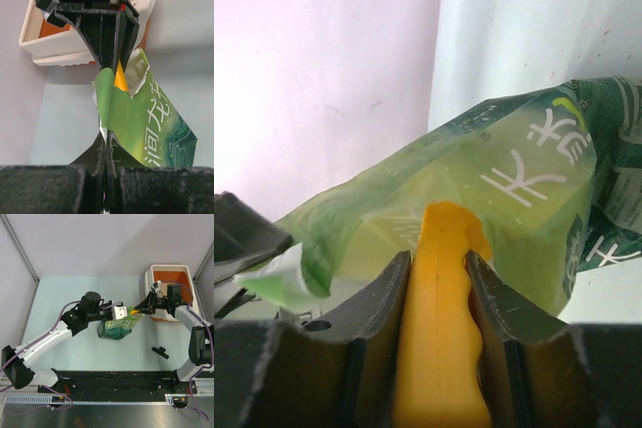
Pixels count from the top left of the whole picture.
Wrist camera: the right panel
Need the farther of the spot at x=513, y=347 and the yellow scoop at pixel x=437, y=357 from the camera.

The yellow scoop at pixel x=437, y=357.

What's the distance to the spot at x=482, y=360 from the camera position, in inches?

3.3 in.

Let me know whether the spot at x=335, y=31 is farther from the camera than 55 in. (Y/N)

N.

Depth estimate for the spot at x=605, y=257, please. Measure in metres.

0.240 m.

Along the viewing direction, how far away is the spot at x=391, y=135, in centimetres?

89.0 cm.

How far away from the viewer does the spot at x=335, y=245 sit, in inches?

6.9 in.

